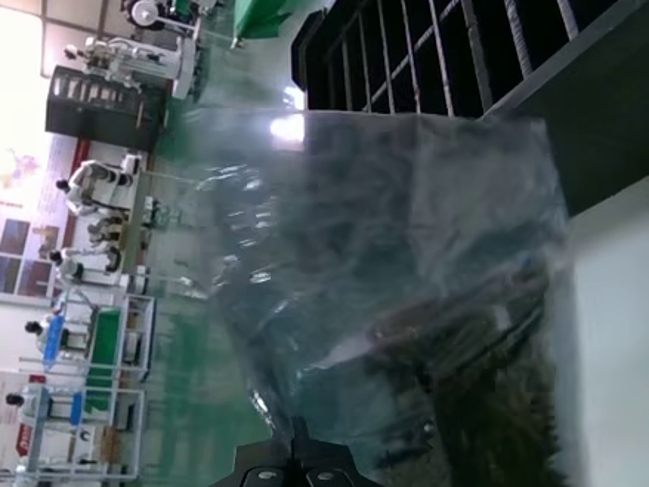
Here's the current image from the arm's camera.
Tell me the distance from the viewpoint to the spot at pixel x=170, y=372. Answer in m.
5.30 meters.
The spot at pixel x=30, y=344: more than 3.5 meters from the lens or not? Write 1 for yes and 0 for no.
1
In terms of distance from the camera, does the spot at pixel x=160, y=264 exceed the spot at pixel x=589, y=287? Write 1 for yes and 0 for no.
1
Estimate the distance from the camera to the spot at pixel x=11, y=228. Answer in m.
7.10 meters.
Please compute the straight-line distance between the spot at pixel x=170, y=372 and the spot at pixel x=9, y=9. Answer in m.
5.66 meters.
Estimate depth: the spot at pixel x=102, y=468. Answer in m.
6.00 meters.
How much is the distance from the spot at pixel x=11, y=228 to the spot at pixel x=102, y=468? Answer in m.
3.27 meters.
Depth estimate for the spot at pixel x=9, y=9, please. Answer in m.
7.42 meters.
